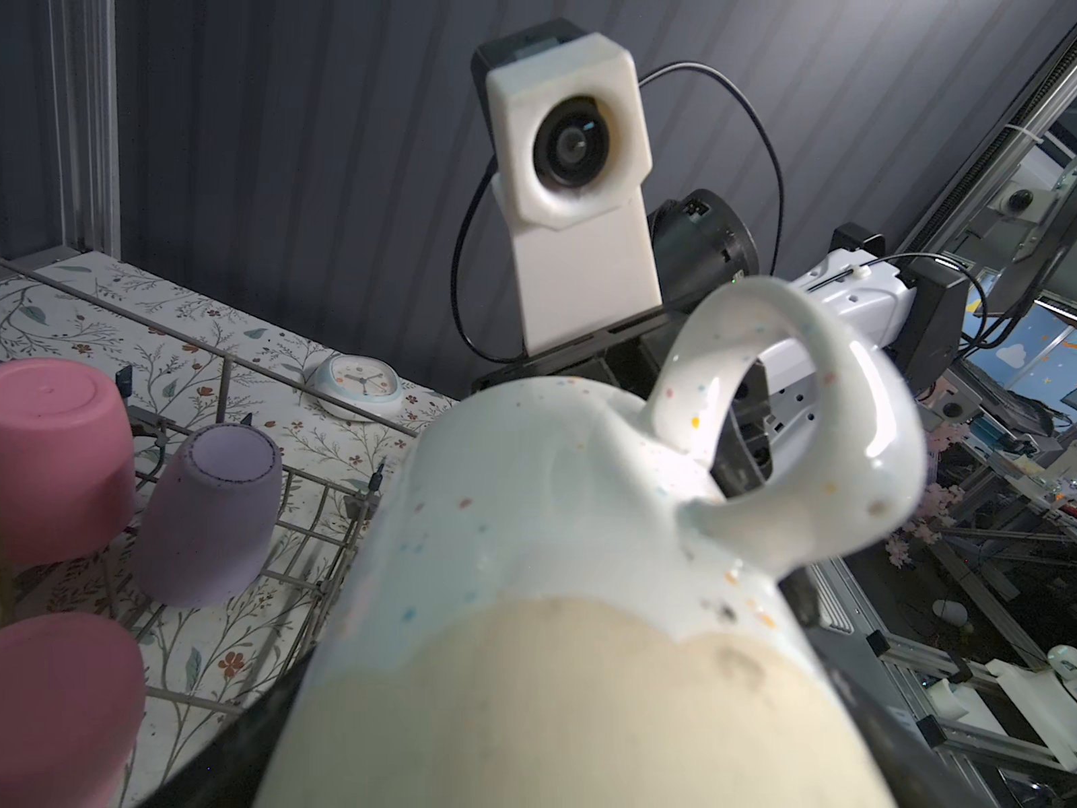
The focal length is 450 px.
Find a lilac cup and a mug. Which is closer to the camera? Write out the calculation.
Lilac cup: pixel (200, 551), depth ≈ 28.2 cm
Mug: pixel (43, 422), depth ≈ 24.6 cm
Comparison: 24.6 < 28.2
Closer to the camera: mug
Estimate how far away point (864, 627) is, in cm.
75.2
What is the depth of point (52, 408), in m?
0.25
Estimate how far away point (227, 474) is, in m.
0.27
